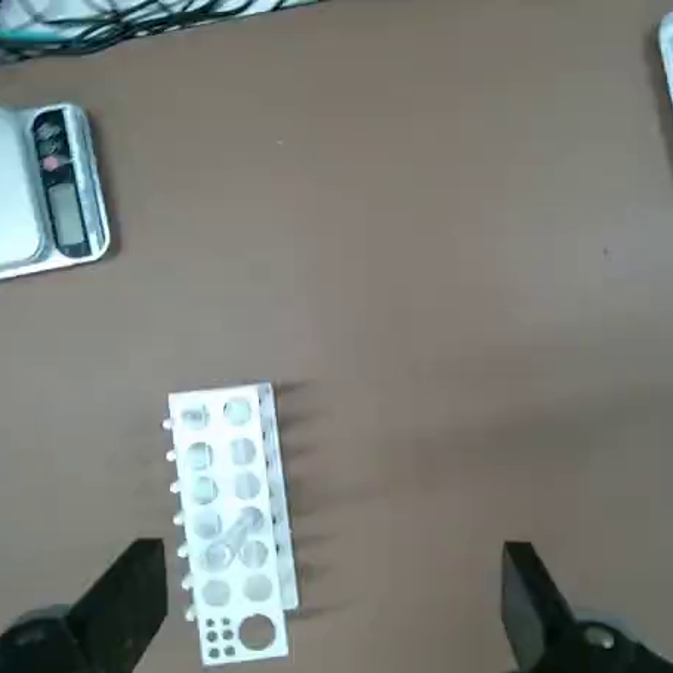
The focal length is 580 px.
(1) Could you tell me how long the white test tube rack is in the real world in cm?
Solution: 22.5 cm, roughly.
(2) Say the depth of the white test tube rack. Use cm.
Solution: Its depth is about 46.5 cm.
